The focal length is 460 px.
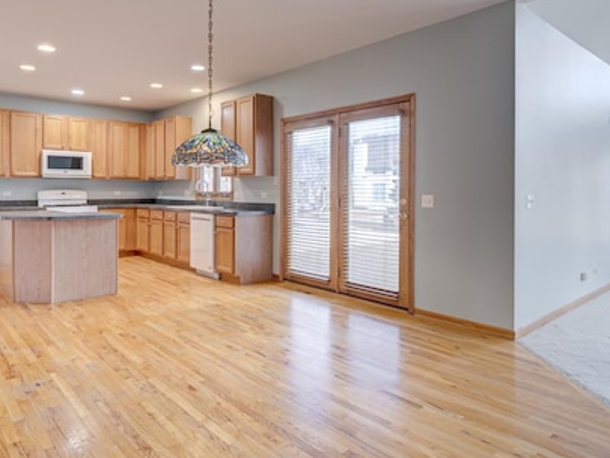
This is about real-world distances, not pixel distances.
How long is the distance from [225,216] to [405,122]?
8.60 ft

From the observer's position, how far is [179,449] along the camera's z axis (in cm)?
220

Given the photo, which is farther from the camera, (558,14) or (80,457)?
(558,14)

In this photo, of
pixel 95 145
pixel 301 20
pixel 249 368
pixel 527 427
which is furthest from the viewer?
pixel 95 145

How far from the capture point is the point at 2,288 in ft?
16.5

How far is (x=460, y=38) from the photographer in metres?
4.05

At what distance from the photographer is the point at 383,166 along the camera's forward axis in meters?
4.75

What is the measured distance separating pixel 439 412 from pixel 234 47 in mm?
3924

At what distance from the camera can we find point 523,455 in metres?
2.26

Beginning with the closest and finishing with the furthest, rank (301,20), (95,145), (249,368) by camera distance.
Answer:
(249,368)
(301,20)
(95,145)

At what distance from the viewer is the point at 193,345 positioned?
11.7ft

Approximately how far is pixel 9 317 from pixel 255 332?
7.72 ft

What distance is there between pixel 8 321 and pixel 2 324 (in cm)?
9

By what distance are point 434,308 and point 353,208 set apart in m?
1.36

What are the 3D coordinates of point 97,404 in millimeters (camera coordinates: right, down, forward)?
(-1180, 986, 2595)

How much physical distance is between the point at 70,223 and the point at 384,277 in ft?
11.1

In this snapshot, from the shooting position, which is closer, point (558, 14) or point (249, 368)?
point (249, 368)

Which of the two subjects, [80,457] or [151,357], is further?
[151,357]

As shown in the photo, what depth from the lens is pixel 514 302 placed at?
3866mm

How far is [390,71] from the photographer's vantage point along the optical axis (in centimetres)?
460

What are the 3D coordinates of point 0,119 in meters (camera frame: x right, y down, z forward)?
(-4.67, -1.68, 6.65)

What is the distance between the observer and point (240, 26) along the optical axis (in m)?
4.14

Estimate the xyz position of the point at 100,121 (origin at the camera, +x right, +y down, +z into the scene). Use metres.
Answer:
(-3.62, -1.91, 7.76)
